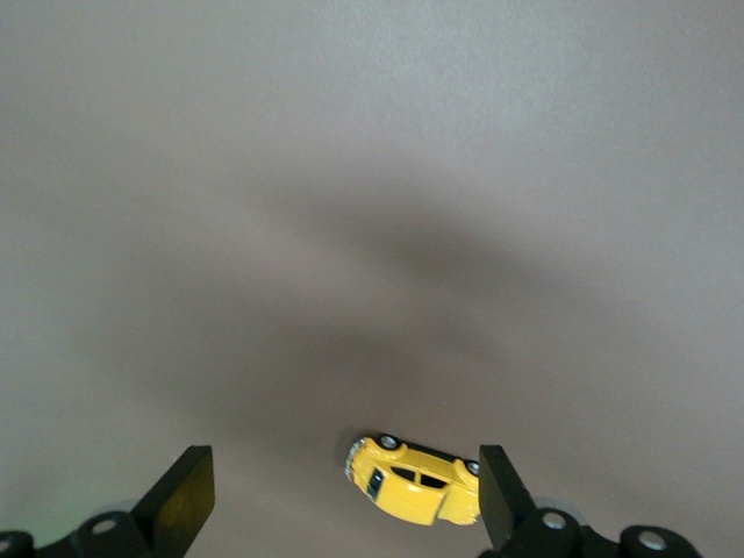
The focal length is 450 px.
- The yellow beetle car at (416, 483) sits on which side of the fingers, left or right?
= right
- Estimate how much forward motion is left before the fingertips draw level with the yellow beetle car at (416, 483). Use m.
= 0.147
